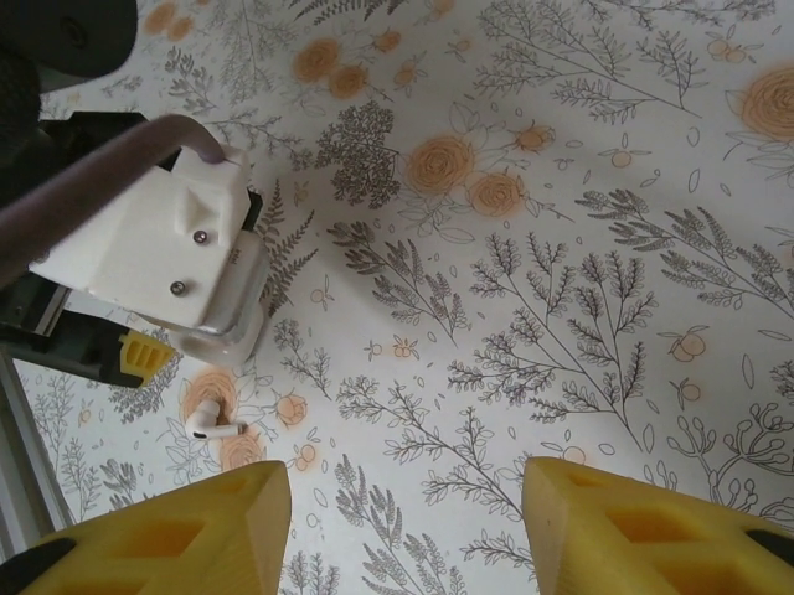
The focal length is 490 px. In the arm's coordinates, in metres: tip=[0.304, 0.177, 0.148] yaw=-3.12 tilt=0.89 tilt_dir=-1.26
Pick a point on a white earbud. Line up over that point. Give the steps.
White earbud: at (200, 427)
Going straight down, the gripper lands at: (508, 491)
Error right in the image ≈ -0.161 m
Error up in the image ≈ 0.035 m
Image right, in the arm's axes = (cos(yaw), sin(yaw)) = (cos(-3.12), sin(-3.12)) = (-1.000, -0.022)
Image up, in the arm's axes = (-sin(yaw), cos(yaw)) = (0.022, -1.000)
Move = error right × image right + error up × image up = -0.161 × (-1.000, -0.022) + 0.035 × (0.022, -1.000) = (0.162, -0.031) m
Goal = tip + move = (0.304, 0.177) + (0.162, -0.031) = (0.466, 0.146) m
Length of the move = √(0.162² + (-0.031)²) = 0.165 m
Lined up to begin with (within 0.02 m)? 0.165 ≥ 0.02, so no
